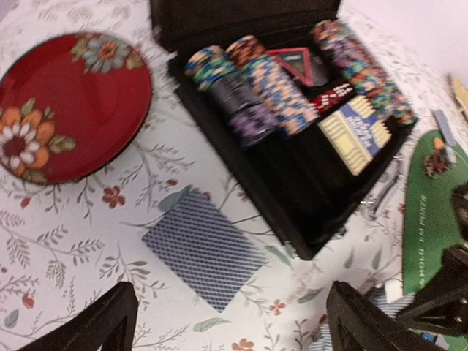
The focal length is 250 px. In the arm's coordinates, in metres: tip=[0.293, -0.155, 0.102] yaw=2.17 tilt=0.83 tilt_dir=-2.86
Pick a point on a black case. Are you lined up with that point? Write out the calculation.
Black case: pixel (296, 179)
Going straight down, the gripper lands at: (194, 277)
Offset right in the picture ≈ 0.088 m
Offset up in the picture ≈ 0.083 m
Picture right, in the arm's axes = (cos(yaw), sin(yaw)) = (cos(2.17), sin(2.17)) = (-0.564, 0.826)
Picture up, in the arm's axes = (-sin(yaw), cos(yaw)) = (-0.826, -0.564)
Move = offset right · picture right + offset up · picture up = 0.088 · (-0.564, 0.826) + 0.083 · (-0.826, -0.564) = (-0.118, 0.026) m
Goal = tip + move = (0.293, -0.155) + (-0.118, 0.026) = (0.175, -0.129) m
Distance to move = √((-0.118)² + 0.026²) = 0.121 m
Lined up (within 0.02 m)? 0.121 ≥ 0.02, so no
